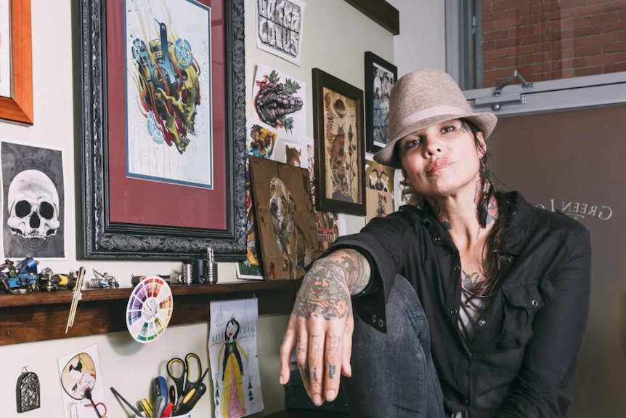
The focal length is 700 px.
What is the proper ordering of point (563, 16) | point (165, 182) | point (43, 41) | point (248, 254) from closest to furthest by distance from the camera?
point (43, 41)
point (165, 182)
point (248, 254)
point (563, 16)

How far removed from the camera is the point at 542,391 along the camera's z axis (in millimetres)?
1619

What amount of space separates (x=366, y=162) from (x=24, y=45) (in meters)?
1.60

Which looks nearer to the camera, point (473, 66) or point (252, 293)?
point (252, 293)

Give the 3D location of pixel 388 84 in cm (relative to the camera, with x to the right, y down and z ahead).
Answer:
(32, -53, 294)

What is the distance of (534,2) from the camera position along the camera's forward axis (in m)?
3.32

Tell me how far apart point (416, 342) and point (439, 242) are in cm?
32

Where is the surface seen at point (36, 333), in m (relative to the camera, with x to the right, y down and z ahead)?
(-0.53, 0.24, 1.34)

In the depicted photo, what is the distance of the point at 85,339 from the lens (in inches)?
57.8

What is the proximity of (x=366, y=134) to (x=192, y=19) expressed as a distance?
43.4 inches

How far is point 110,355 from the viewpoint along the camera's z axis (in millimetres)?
1529

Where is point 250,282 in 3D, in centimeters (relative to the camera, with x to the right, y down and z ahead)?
(-17, 20, 189)

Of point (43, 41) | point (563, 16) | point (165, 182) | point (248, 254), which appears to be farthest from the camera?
point (563, 16)

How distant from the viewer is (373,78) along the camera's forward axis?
279cm

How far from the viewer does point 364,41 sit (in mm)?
2785

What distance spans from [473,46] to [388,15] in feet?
2.27

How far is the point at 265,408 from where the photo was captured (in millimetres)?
2045

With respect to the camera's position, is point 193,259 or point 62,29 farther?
point 193,259

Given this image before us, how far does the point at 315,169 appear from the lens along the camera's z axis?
2.33m

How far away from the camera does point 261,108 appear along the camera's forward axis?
207 cm

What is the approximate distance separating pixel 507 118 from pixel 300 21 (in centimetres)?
142

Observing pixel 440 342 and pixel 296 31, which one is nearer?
pixel 440 342

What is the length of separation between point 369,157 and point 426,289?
1108 mm
